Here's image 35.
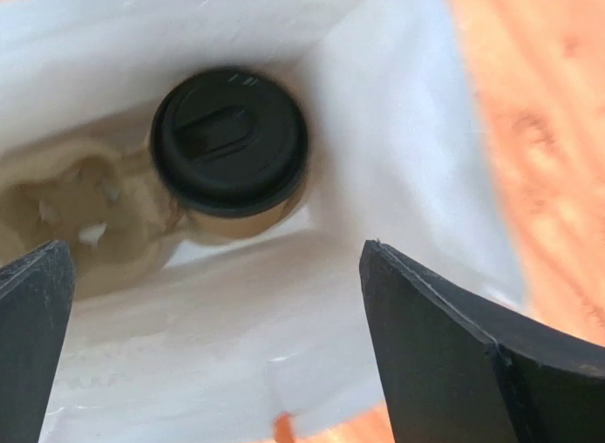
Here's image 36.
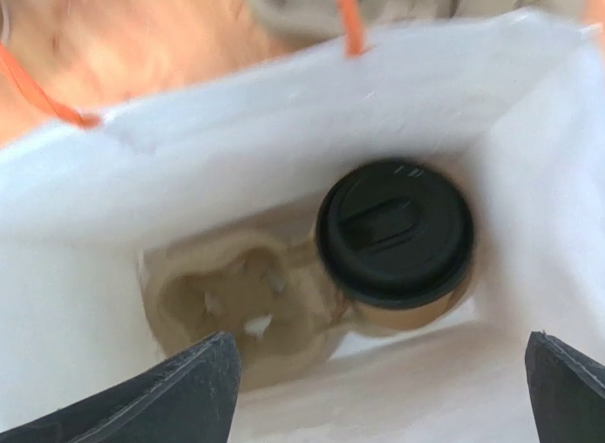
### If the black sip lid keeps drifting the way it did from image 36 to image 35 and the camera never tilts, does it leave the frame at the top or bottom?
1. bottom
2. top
2. top

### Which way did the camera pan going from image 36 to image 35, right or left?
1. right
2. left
1. right

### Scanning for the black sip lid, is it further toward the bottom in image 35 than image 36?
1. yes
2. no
2. no

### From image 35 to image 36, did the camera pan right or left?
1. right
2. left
2. left

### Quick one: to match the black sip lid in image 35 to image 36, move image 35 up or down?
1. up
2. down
2. down

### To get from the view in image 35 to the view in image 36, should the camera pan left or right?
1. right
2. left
2. left

